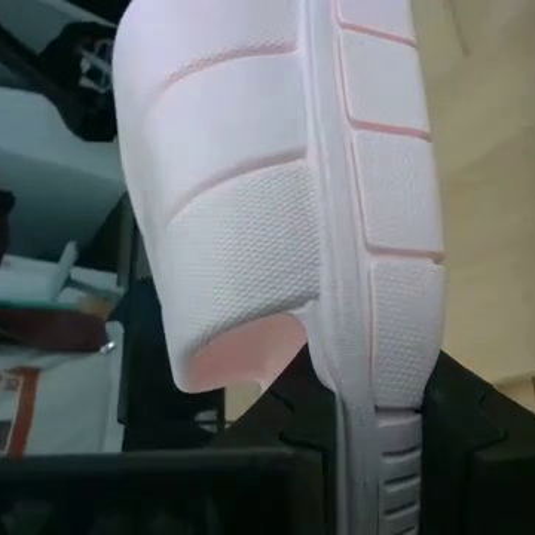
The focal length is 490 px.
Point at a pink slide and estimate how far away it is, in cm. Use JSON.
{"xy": [269, 88], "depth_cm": 8.9}
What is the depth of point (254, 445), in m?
0.059
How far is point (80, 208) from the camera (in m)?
3.460
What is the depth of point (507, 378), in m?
0.254
